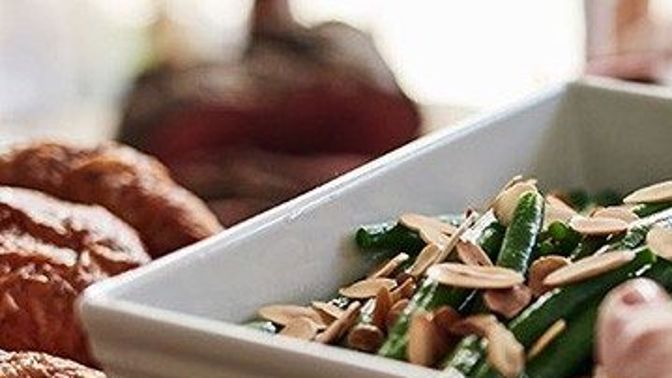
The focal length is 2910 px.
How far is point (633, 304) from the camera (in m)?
0.747
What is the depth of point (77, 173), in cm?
99.4
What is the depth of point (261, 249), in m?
0.829
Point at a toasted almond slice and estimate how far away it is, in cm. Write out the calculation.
Pixel: (588, 268)
Edges: (543, 283), (633, 253)
Span in the image = sqrt((633 - 543)**2 + (283 - 253)**2) = 95 px
Actual span ~ 2.7 cm
Depth = focal length * actual span / span in the image = 2910 * 2.7 / 95 = 82.7 cm
